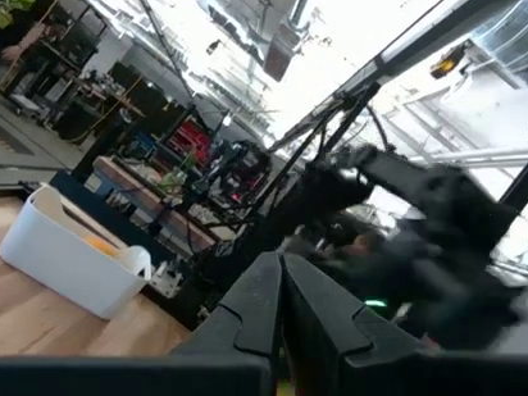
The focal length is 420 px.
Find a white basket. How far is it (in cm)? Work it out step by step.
Pixel: (45, 249)
Opposite edges: (19, 214), (116, 313)
Size in the image = √((116 − 19)² + (313 − 214)²) = 139 px
Actual size ≈ 18.2 cm
Depth = focal length × actual size ÷ size in the image = 420 × 18.2 ÷ 139 = 55.0 cm
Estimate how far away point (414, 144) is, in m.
4.61
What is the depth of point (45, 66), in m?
4.81
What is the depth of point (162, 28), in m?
4.90
